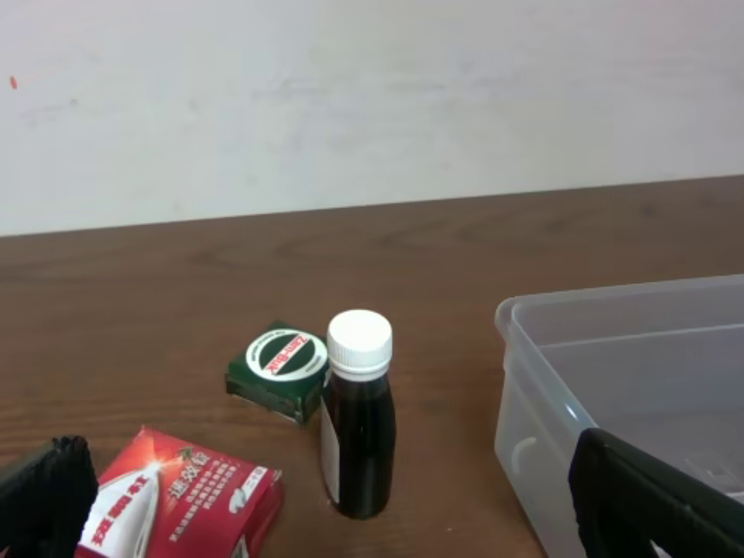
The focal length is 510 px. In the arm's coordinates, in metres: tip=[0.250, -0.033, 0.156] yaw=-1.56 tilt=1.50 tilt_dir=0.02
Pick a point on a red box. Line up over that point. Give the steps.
Red box: at (180, 496)
Where the gripper would land: below the image
Error right in the image ~ -0.068 m
Error up in the image ~ 0.092 m
Image right, in the arm's axes = (cos(yaw), sin(yaw)) = (cos(-1.56), sin(-1.56)) = (0.011, -1.000)
Image up, in the arm's axes = (-sin(yaw), cos(yaw)) = (1.000, 0.011)
Move = error right * image right + error up * image up = -0.068 * (0.011, -1.000) + 0.092 * (1.000, 0.011) = (0.091, 0.069) m
Target = tip + move = (0.250, -0.033) + (0.091, 0.069) = (0.341, 0.036) m
Length of the move = sqrt(0.091**2 + 0.069**2) = 0.114 m
Lined up before the move (within 0.02 m)? 0.114 >= 0.02, so no
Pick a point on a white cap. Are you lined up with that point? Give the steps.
White cap: at (360, 343)
Where the gripper would land: below the image
Error right in the image ~ 0.017 m
Error up in the image ~ 0.114 m
Image right, in the arm's axes = (cos(yaw), sin(yaw)) = (cos(-1.56), sin(-1.56)) = (0.011, -1.000)
Image up, in the arm's axes = (-sin(yaw), cos(yaw)) = (1.000, 0.011)
Move = error right * image right + error up * image up = 0.017 * (0.011, -1.000) + 0.114 * (1.000, 0.011) = (0.114, -0.016) m
Target = tip + move = (0.250, -0.033) + (0.114, -0.016) = (0.364, -0.049) m
Length of the move = sqrt(0.114**2 + (-0.016)**2) = 0.115 m
Lined up (within 0.02 m)? 0.115 >= 0.02, so no
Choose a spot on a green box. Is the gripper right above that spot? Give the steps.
Green box: at (282, 368)
Where the gripper would land: below the image
Error right in the image ~ -0.027 m
Error up in the image ~ 0.197 m
Image right, in the arm's axes = (cos(yaw), sin(yaw)) = (cos(-1.56), sin(-1.56)) = (0.011, -1.000)
Image up, in the arm's axes = (-sin(yaw), cos(yaw)) = (1.000, 0.011)
Move = error right * image right + error up * image up = -0.027 * (0.011, -1.000) + 0.197 * (1.000, 0.011) = (0.197, 0.029) m
Target = tip + move = (0.250, -0.033) + (0.197, 0.029) = (0.447, -0.004) m
Length of the move = sqrt(0.197**2 + 0.029**2) = 0.199 m
Lined up (within 0.02 m)? 0.199 >= 0.02, so no
